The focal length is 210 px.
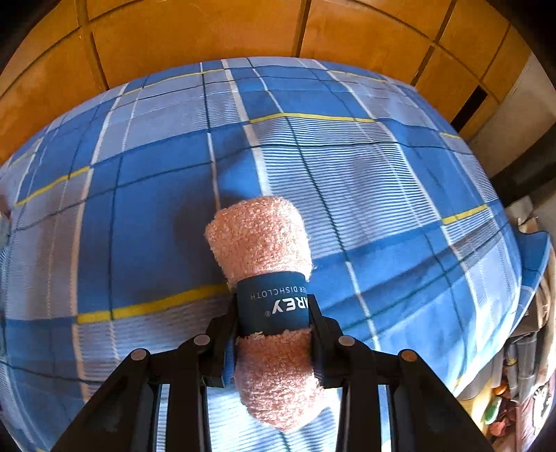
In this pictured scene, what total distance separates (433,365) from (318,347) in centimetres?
13.0

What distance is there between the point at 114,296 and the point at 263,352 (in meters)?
0.111

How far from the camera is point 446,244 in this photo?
0.162 metres

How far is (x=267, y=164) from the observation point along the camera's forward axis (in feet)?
0.560

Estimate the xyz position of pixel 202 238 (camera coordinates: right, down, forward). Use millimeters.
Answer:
(-48, -2, 139)

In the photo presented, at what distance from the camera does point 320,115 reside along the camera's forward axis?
211mm

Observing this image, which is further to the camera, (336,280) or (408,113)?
(408,113)

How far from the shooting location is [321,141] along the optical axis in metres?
0.192

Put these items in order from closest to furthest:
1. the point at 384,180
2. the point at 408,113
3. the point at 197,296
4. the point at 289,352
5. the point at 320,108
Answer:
the point at 289,352, the point at 197,296, the point at 384,180, the point at 320,108, the point at 408,113

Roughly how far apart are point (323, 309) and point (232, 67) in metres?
0.347

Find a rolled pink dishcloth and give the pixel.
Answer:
(261, 239)

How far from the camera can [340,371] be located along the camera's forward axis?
65mm

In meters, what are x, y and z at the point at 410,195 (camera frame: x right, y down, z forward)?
(0.139, -0.048, 0.180)

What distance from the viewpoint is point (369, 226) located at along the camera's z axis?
0.515ft

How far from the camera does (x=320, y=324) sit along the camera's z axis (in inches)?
3.43

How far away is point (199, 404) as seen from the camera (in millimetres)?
47

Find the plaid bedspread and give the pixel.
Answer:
[156,216]

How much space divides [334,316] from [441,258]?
12.7 cm

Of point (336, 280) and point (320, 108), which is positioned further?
point (320, 108)
